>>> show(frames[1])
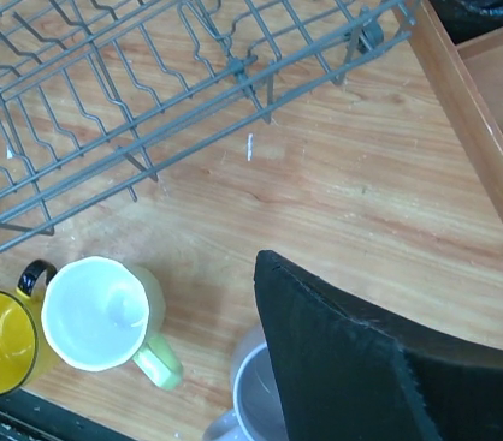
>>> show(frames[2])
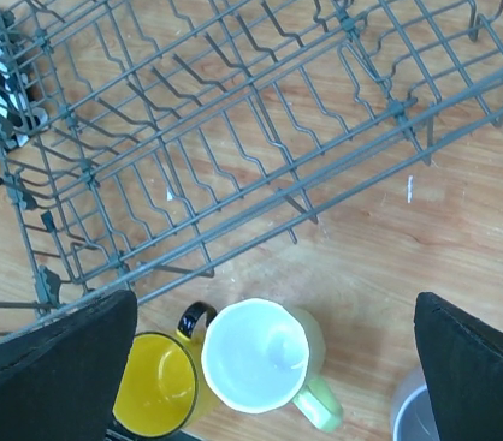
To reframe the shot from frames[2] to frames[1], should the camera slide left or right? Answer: Right.
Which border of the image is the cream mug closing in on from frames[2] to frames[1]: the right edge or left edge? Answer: Left edge.
